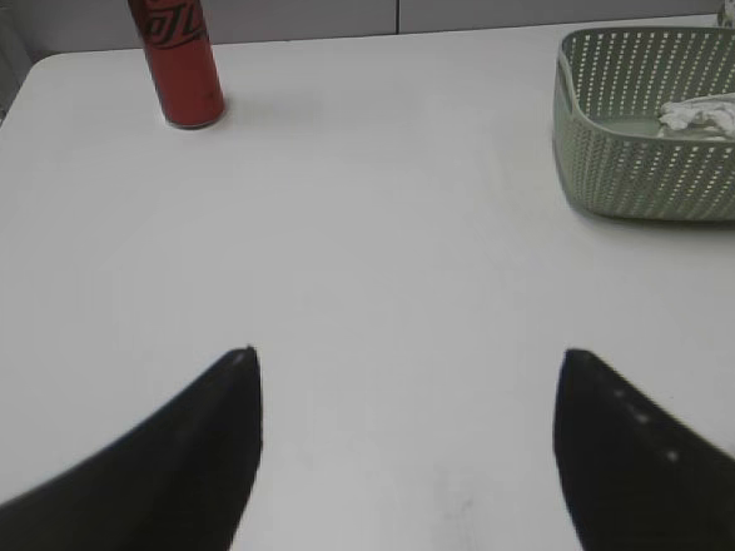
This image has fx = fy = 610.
right shift needed to reach the red can at (170, 38)?

no

How far ahead along the tool axis is the red can at (170, 38) from the TCP? Answer in a sentence.

The approach depth from the fingertips to the red can at (170, 38) is about 15.8 inches.

Report the red can at (170, 38)'s offset above or below the gripper's aim line in the gripper's own frame. Answer in a sentence.

In the gripper's frame, the red can at (170, 38) sits relative to its pointing line, up or down, at 1.5 inches up.

